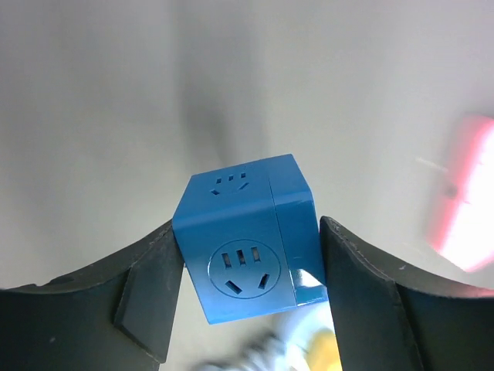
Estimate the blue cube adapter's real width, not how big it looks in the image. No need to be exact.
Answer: 58 millimetres
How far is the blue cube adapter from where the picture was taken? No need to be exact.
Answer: 124 millimetres
